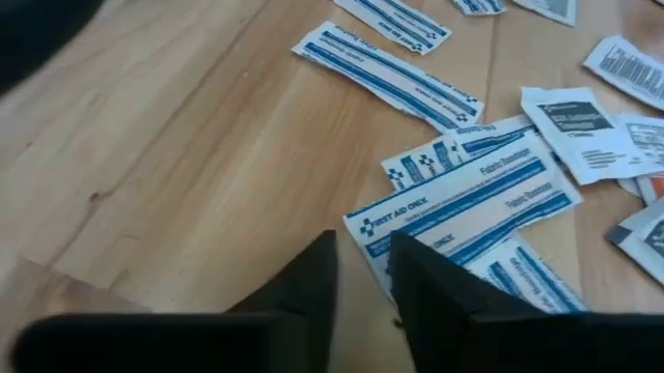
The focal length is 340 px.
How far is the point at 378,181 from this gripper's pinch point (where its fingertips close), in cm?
2.9

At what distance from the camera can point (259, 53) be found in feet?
0.496

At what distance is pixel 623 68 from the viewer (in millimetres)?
198

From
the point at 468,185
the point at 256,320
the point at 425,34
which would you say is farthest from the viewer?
the point at 425,34

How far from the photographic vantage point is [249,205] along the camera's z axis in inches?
4.45

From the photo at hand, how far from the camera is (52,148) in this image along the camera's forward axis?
0.111 metres

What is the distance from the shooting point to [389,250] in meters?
0.113

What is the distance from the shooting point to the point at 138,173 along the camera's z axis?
0.367 feet

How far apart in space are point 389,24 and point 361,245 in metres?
0.128

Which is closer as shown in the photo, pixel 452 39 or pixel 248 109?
pixel 248 109

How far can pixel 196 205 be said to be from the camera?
0.110 metres

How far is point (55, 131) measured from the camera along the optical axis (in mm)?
114

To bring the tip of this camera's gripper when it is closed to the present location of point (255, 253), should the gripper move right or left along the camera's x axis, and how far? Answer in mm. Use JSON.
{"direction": "left", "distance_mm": 35}

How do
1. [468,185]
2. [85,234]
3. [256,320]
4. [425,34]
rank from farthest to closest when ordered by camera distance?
[425,34]
[468,185]
[85,234]
[256,320]

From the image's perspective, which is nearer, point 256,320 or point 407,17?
point 256,320

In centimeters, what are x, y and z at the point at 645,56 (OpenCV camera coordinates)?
(19.7, -8.4, 21.1)

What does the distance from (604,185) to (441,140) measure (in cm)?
8.0

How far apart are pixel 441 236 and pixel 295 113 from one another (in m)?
0.074

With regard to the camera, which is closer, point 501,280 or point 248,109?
point 501,280

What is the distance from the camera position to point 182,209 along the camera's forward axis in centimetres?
10.9

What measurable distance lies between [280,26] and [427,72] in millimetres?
76

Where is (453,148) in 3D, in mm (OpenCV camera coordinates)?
(49, -17, 138)

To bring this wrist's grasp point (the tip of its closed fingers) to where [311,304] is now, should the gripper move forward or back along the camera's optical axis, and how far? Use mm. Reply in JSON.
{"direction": "back", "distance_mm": 47}

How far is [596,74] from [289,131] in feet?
0.607

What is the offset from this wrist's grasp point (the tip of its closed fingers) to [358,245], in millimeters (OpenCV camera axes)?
(-2, 0, 3)

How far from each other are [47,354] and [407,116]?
0.453 ft

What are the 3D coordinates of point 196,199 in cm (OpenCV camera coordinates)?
(-4.6, 0.3, 11.1)
